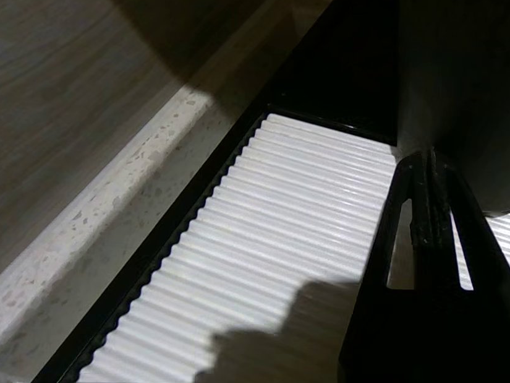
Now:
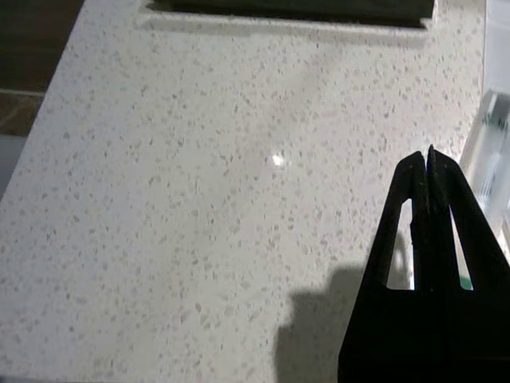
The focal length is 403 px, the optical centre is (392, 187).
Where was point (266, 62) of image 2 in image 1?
out of view
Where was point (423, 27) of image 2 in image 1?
out of view
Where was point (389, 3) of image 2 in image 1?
out of view
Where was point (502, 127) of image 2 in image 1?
out of view
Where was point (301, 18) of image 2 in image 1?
out of view
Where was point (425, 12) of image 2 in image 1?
out of view
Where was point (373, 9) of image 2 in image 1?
out of view
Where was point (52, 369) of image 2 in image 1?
out of view
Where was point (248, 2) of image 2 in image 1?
out of view
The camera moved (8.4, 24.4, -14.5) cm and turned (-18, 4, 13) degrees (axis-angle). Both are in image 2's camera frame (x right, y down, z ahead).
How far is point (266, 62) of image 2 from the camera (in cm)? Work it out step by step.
Same point in image 1: out of view, so can't triangulate
Depth ≈ 29.7 cm
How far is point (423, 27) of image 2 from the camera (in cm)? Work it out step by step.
Same point in image 1: out of view, so can't triangulate
Depth ≈ 30.2 cm
